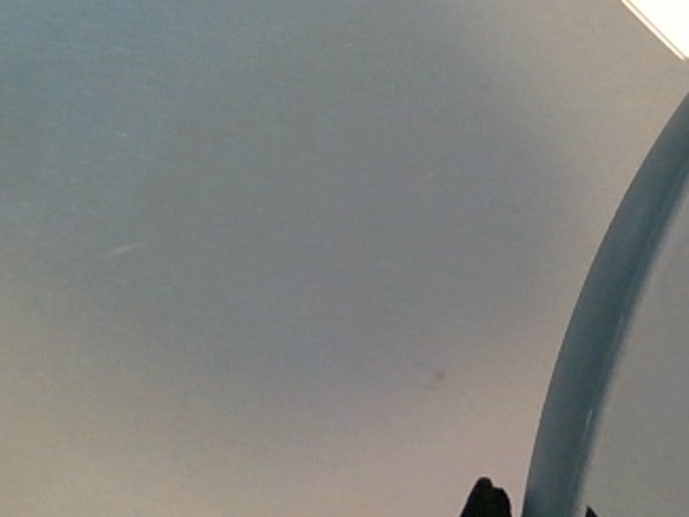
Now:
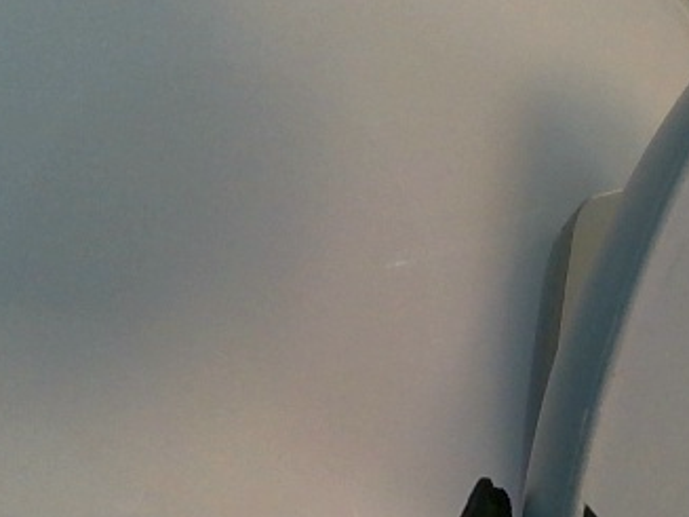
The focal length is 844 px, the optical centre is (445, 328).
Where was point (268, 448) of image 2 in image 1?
out of view
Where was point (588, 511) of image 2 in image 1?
on the gripper
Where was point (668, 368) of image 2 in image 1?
moved
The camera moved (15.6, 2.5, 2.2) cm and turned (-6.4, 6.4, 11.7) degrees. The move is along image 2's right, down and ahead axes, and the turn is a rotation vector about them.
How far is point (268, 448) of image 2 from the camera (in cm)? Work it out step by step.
Same point in image 1: out of view, so can't triangulate
Depth ≈ 41.2 cm
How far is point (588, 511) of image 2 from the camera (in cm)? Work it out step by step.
Same point in image 1: it moves with the camera, so can't triangulate
Depth ≈ 8.8 cm
